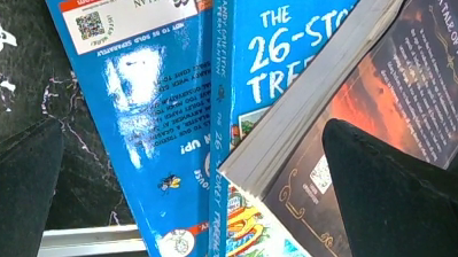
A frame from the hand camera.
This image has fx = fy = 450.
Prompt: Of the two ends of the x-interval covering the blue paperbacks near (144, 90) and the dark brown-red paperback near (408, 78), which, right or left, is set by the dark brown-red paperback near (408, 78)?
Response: right

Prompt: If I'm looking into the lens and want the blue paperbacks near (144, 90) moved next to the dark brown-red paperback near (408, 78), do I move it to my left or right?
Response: left

